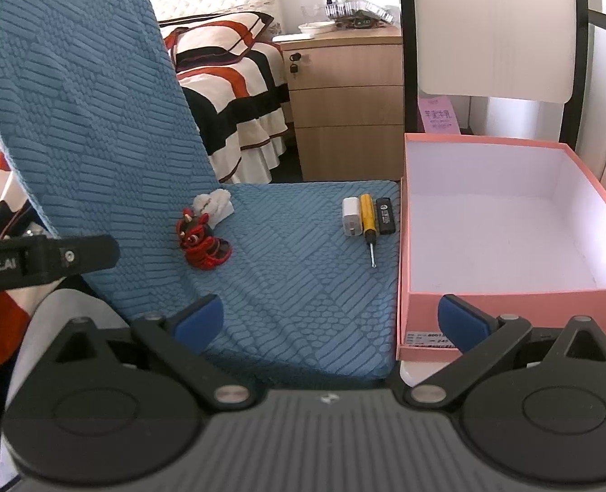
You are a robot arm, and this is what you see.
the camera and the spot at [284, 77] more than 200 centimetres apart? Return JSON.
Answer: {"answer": false}
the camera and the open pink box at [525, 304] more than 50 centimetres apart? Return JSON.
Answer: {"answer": false}
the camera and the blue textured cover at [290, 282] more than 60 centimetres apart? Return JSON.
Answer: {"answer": false}
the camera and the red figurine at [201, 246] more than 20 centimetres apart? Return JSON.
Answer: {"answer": true}
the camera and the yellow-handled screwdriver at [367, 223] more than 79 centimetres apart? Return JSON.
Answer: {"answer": false}
